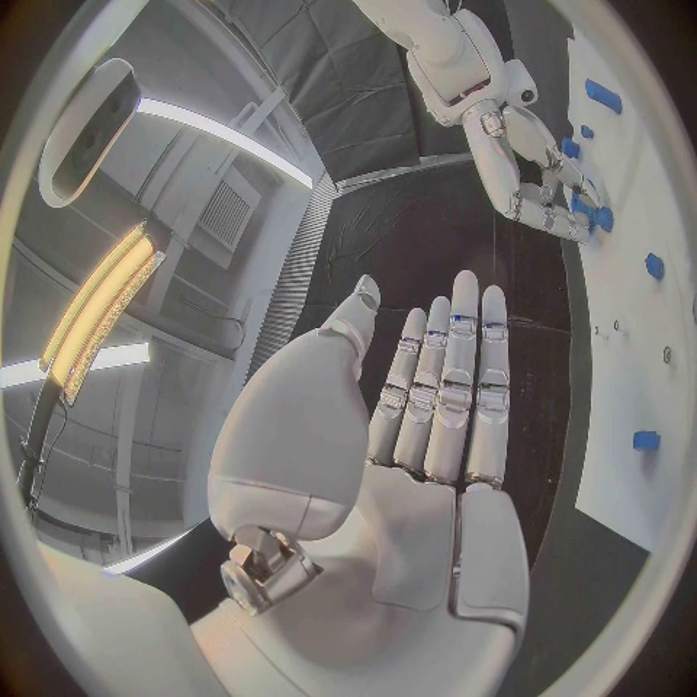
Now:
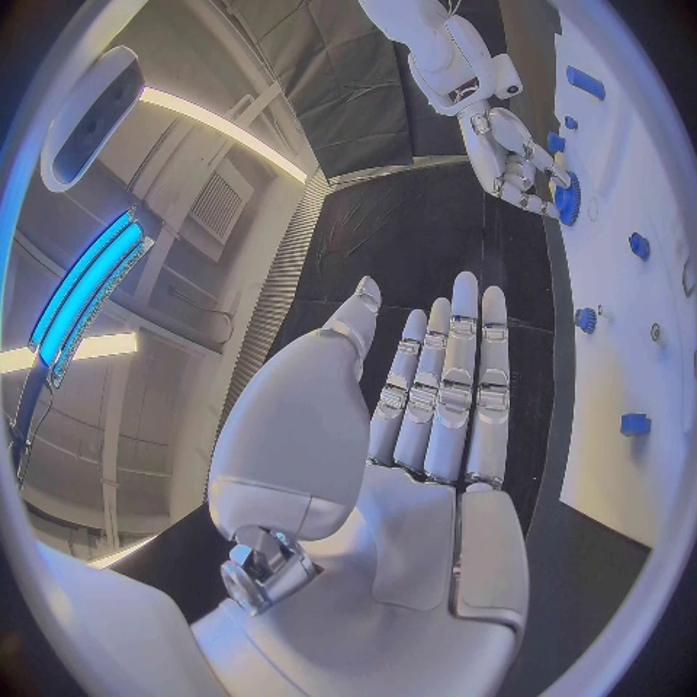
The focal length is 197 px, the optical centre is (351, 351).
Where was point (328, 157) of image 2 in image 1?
[335, 161]
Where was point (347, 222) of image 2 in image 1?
[356, 226]
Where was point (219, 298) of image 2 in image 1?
[230, 305]
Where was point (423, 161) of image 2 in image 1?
[430, 161]
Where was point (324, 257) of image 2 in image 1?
[334, 262]
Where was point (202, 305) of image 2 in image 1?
[213, 313]
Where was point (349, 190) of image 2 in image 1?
[357, 193]
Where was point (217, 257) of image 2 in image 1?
[226, 265]
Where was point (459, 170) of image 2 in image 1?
[467, 169]
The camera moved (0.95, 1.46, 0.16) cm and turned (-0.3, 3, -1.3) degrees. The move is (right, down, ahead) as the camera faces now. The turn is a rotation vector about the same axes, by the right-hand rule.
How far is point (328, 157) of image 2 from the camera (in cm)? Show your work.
Same point in image 1: (335, 161)
Lens distortion: small
With the camera's turn undone = (335, 161) rotated by (0.3, -3, 1.3) degrees = (329, 158)
Shift in x = 329 - 328 = 1 px, too small to triangulate
Depth ≈ 111.5 cm
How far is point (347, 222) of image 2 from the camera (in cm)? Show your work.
Same point in image 1: (356, 226)
Lens distortion: too large to triangulate
Depth ≈ 114.7 cm
